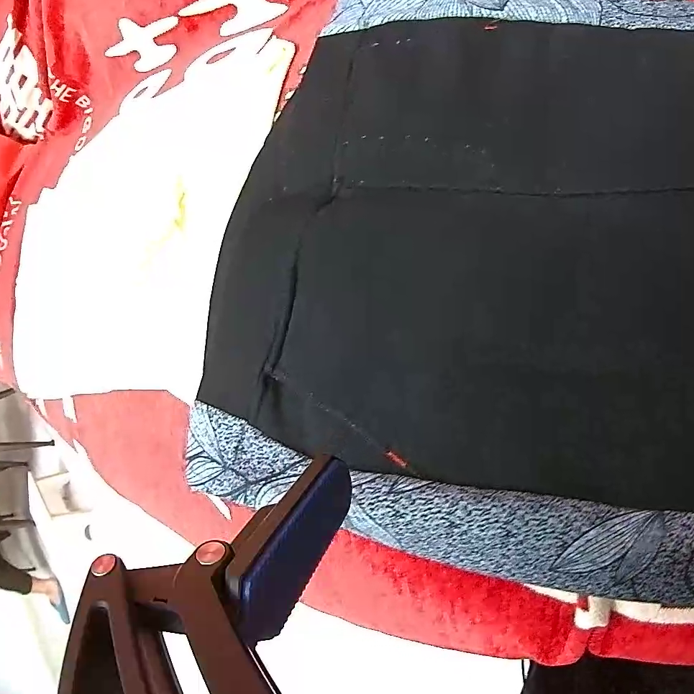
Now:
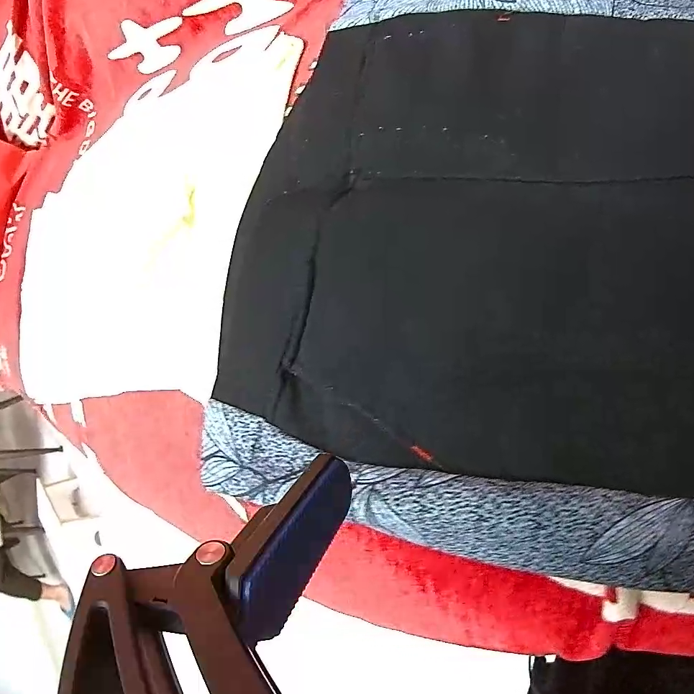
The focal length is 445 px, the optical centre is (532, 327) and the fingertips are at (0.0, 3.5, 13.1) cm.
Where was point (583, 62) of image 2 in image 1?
[571, 71]
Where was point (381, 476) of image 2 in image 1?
[357, 481]
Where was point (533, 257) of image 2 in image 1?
[517, 268]
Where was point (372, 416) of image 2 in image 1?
[352, 422]
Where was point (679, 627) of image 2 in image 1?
[651, 636]
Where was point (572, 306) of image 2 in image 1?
[555, 317]
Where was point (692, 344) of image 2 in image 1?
[674, 356]
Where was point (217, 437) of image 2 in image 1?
[201, 438]
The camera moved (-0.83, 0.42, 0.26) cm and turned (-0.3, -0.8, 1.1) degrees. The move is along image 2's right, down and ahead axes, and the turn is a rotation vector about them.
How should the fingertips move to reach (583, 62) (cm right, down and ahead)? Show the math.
In image 1: (571, 71)
Lens distortion: too large to triangulate
Depth ~ 22.6 cm
Right of the camera ~ 3.0 cm
Down from the camera ~ -15.5 cm
Offset = (right, down, depth) - fingertips = (3.0, -15.5, 22.6) - (0.0, 3.5, 13.1) = (3.0, -19.0, 9.5) cm
If I closed now, would that point be between the fingertips? no
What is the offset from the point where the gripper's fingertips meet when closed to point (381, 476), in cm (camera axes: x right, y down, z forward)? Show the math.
In image 1: (357, 481)
Lens distortion: too large to triangulate
Depth ~ 18.1 cm
Right of the camera ~ -6.6 cm
Down from the camera ~ 6.6 cm
Offset = (right, down, depth) - fingertips = (-6.6, 6.6, 18.1) - (0.0, 3.5, 13.1) = (-6.6, 3.1, 5.0) cm
If I closed now, would that point be between the fingertips? no
